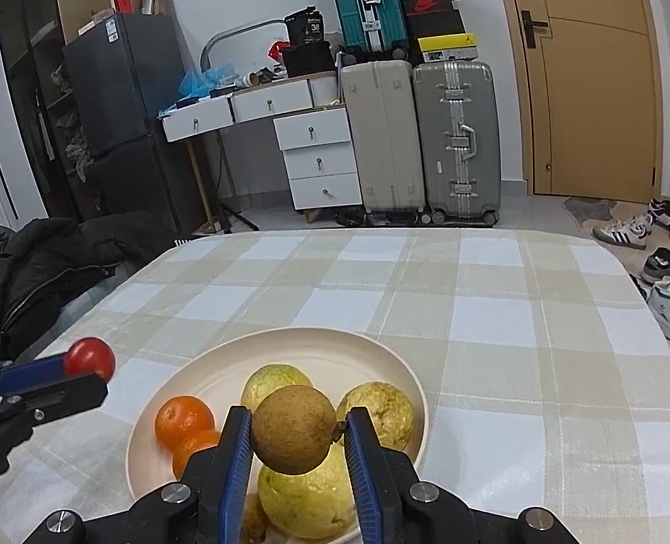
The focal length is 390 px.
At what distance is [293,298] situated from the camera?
44.0 centimetres

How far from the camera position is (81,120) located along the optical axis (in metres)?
2.18

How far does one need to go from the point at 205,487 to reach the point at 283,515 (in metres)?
0.11

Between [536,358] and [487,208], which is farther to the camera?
[487,208]

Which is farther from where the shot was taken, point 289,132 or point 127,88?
point 127,88

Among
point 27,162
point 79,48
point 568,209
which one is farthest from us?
point 27,162

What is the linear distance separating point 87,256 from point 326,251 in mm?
683

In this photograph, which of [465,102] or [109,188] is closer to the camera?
[465,102]

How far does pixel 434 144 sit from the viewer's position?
139.9cm

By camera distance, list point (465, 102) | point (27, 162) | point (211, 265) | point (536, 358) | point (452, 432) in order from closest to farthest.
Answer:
point (452, 432) < point (536, 358) < point (211, 265) < point (465, 102) < point (27, 162)

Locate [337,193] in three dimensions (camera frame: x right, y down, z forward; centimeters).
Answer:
(1.7, -35.9, 175.4)

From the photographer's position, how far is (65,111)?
2.34 metres

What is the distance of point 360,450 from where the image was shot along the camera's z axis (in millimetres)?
92

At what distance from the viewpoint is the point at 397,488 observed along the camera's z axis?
0.251 ft

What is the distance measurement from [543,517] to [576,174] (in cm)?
201.4

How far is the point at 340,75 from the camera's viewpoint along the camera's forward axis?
1.46m

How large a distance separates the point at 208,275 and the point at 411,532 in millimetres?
514

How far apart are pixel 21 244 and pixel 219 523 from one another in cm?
97.1

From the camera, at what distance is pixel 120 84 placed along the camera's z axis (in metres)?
1.92

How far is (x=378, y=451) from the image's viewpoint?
91mm

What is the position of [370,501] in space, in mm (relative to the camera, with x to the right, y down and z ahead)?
(9, 50, 75)

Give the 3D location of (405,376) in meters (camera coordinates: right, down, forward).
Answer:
(0.050, 0.072, 0.259)

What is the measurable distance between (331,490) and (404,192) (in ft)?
4.98
